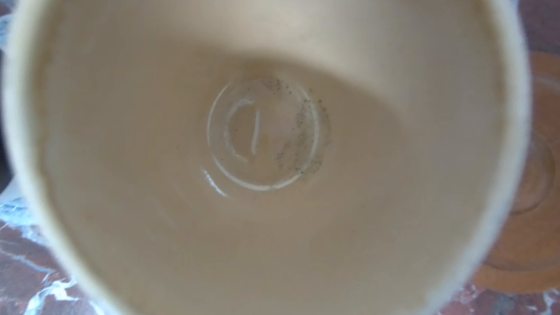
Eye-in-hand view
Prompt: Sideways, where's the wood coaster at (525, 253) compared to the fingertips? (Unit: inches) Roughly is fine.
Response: 5 inches right

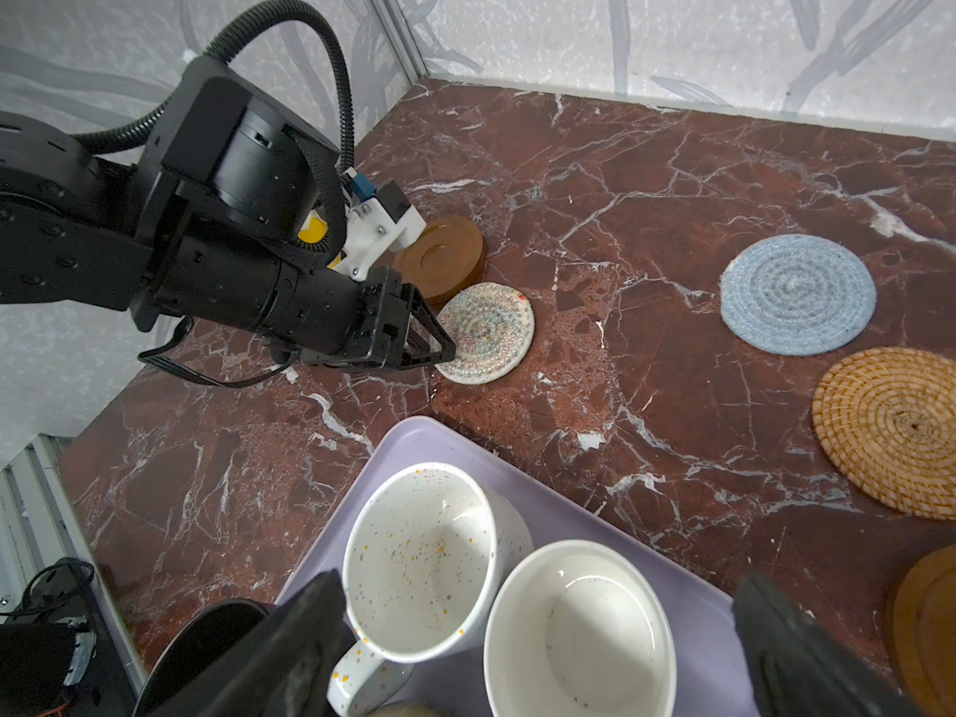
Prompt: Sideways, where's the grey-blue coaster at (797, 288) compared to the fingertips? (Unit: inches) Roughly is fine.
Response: 8 inches right

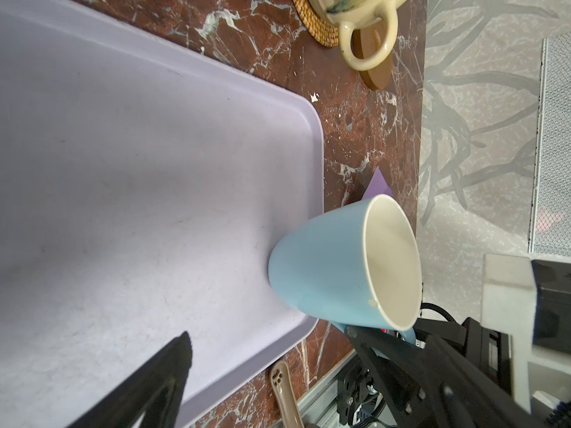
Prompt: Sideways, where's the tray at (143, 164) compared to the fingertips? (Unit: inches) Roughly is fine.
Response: 4 inches left

